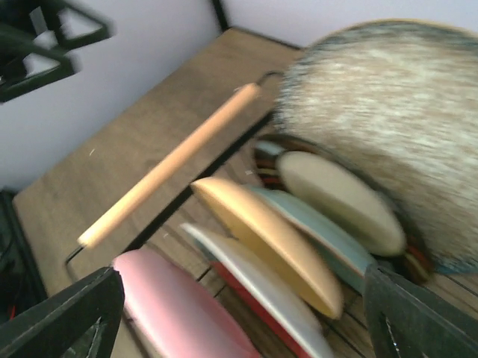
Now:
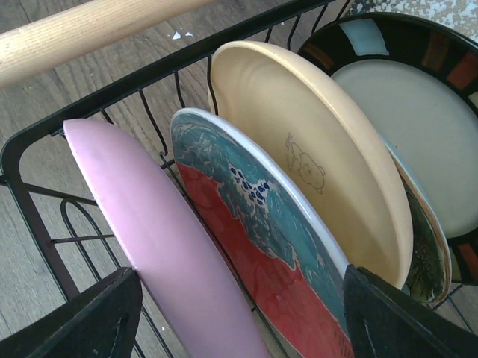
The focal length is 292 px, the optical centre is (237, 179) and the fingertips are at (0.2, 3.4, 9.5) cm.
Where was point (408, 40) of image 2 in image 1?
[287, 141]
